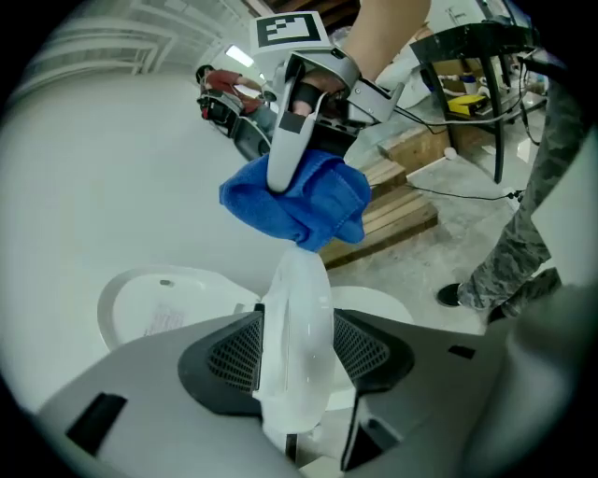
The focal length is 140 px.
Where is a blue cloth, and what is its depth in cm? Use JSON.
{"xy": [322, 204], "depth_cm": 13.7}
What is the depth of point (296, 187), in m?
0.132
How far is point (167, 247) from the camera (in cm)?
48.5
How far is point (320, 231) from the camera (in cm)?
14.2
